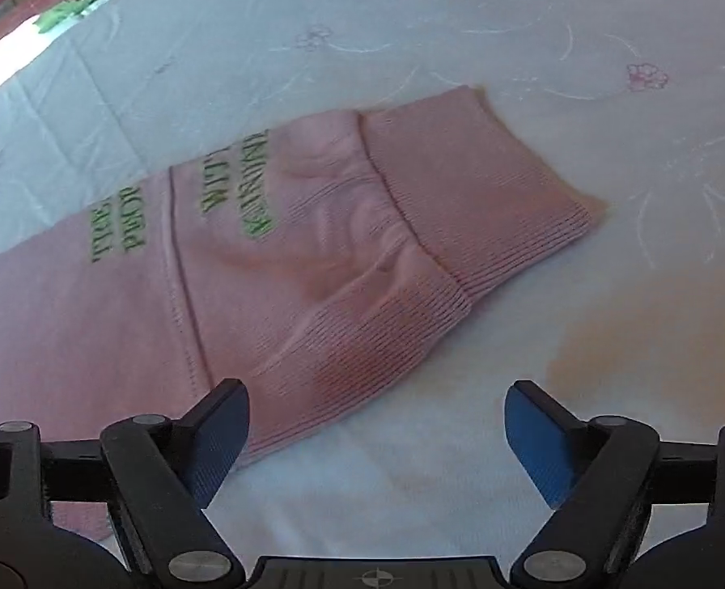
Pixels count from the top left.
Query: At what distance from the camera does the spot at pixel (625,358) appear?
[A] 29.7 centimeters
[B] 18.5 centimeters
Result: B
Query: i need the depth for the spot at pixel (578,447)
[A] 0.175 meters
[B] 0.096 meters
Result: B
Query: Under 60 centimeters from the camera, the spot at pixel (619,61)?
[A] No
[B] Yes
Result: B
